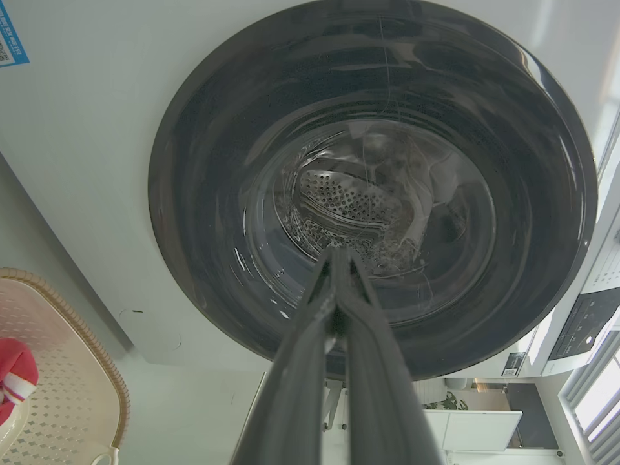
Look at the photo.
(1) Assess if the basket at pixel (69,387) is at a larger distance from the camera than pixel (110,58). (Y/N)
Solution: Y
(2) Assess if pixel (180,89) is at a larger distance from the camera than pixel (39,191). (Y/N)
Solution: N
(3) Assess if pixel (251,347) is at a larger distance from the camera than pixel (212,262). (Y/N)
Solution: Y
